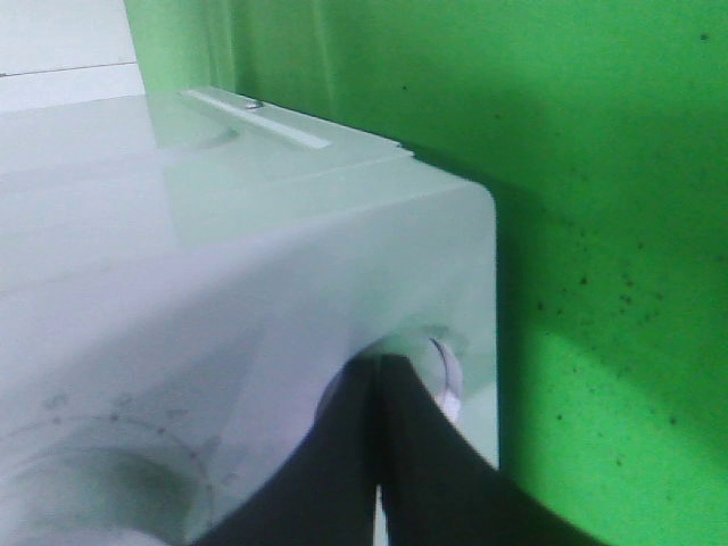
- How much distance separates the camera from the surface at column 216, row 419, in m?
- approx. 0.102 metres
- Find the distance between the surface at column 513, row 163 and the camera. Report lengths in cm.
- approx. 13.5 centimetres
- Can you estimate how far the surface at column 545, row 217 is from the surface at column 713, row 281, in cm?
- approx. 3.9 centimetres
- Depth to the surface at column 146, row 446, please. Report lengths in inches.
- approx. 3.8 inches
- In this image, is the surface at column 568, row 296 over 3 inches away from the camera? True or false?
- true
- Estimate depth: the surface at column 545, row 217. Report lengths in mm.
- approx. 129 millimetres
